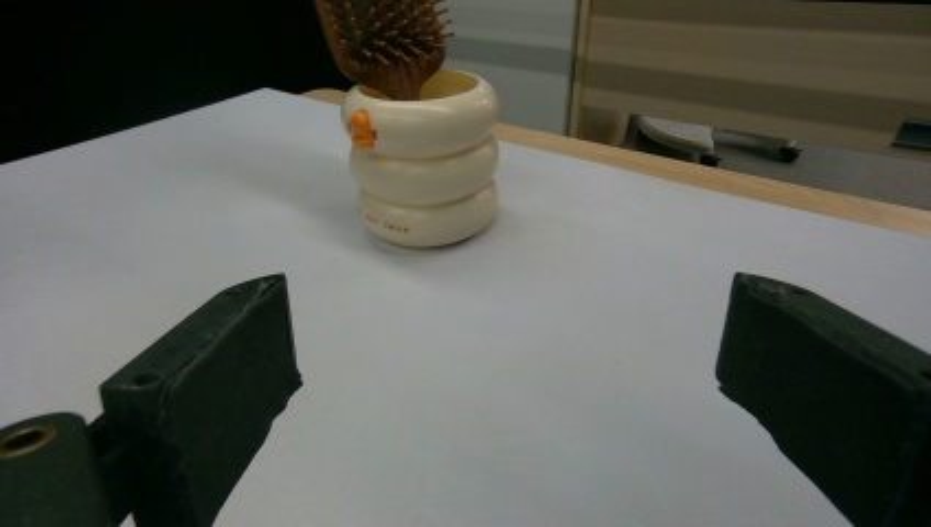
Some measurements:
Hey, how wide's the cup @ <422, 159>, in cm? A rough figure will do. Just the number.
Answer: 9
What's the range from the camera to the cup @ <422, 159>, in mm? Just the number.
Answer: 288
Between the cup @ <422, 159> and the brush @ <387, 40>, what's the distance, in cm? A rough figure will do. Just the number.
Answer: 8
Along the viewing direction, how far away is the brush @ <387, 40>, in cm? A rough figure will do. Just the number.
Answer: 30
